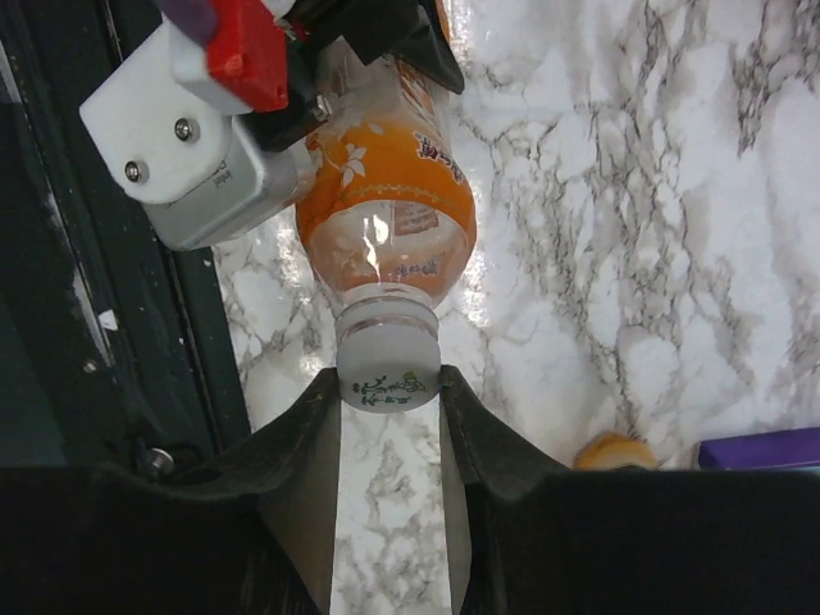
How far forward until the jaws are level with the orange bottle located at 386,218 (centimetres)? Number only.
3.9
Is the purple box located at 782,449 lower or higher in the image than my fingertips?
Lower
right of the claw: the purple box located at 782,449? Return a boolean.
True
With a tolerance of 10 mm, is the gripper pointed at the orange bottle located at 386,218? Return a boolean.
False
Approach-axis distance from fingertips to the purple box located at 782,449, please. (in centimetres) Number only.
9.7
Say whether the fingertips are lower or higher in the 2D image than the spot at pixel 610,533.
Higher
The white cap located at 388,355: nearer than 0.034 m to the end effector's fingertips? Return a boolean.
True
